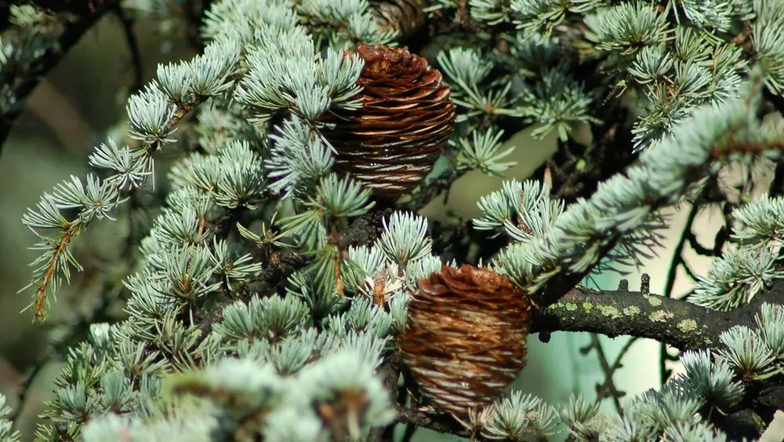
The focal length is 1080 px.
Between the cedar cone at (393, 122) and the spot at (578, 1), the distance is 5.7 inches.
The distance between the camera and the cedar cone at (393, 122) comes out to 20.3 inches.
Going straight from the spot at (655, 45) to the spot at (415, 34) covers 6.2 inches.
